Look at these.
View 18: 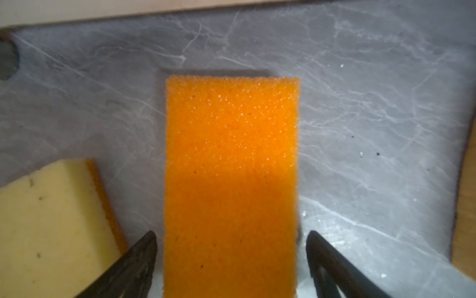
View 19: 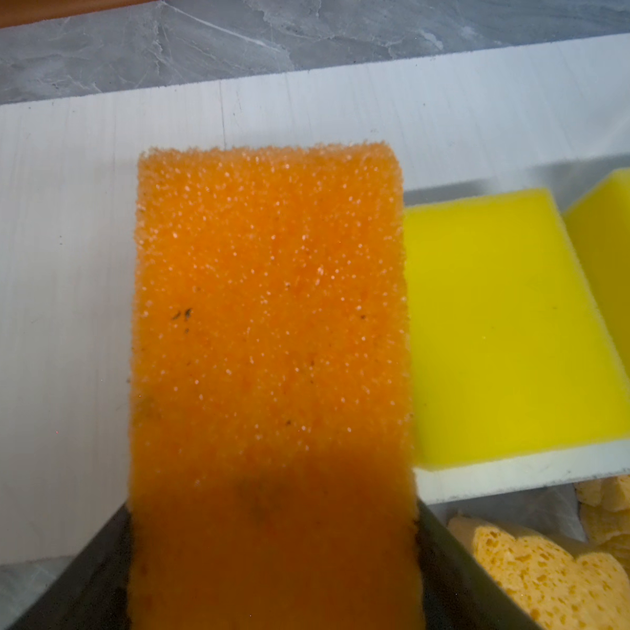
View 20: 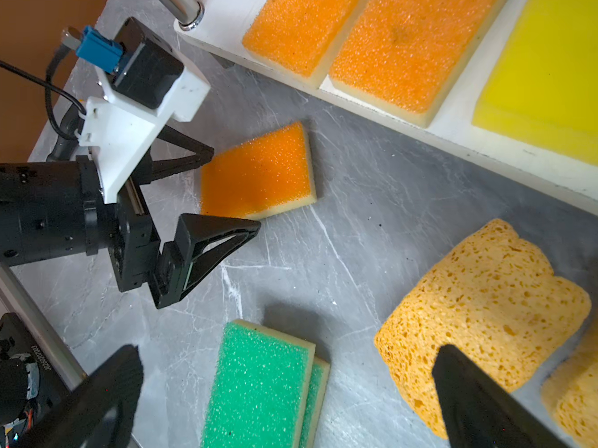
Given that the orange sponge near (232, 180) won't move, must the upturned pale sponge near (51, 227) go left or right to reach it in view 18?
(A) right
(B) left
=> (A) right
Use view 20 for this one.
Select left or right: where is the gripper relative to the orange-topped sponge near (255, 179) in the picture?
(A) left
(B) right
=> (B) right
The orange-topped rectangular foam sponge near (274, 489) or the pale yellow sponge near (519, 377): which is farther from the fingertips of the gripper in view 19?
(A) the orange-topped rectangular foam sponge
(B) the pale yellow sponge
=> (B) the pale yellow sponge
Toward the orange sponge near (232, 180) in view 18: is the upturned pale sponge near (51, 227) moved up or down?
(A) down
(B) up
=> (B) up
